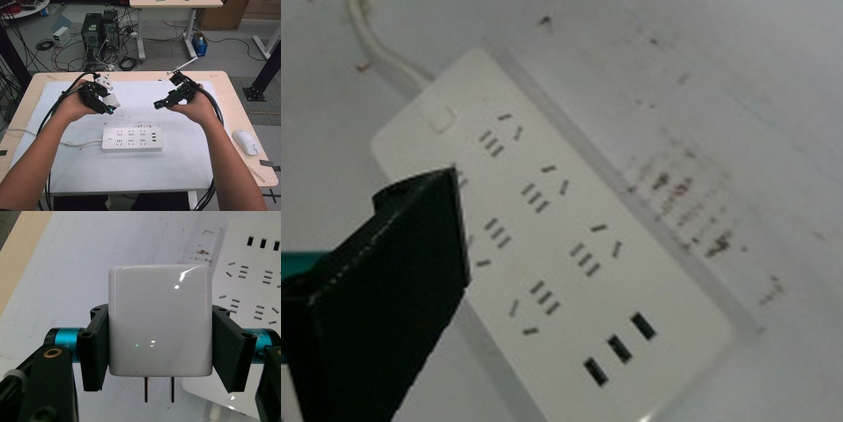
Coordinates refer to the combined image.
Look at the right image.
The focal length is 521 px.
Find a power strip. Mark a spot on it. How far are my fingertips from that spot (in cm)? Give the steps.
Where the fingertips would meet: at (684, 197), depth ~ 11.2 cm
Power strip: at (550, 286), depth ~ 23.9 cm
Forward = object depth - fingertip depth = 23.9 - 11.2 = 12.7 cm
Right of the fingertips ~ -5.2 cm
Down from the fingertips ~ 5.0 cm
Total distance = sqrt(forward**2 + right**2 + down**2) = sqrt(12.7**2 + (-5.2)**2 + 5.0**2) = 14.6 cm
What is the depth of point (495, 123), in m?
0.278
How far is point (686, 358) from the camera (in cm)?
21.2
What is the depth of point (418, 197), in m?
0.083
